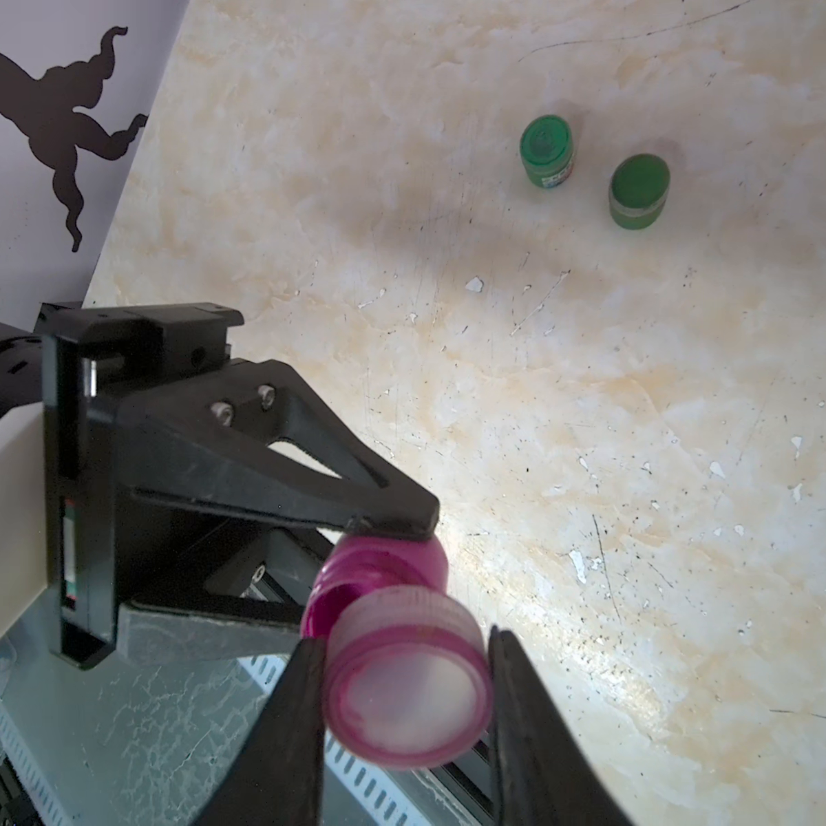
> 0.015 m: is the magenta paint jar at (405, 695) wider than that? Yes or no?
yes
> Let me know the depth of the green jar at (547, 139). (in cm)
about 30.6 cm
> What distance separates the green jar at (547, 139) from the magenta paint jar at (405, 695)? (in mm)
about 320 mm
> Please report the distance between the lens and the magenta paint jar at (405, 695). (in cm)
about 8.5 cm
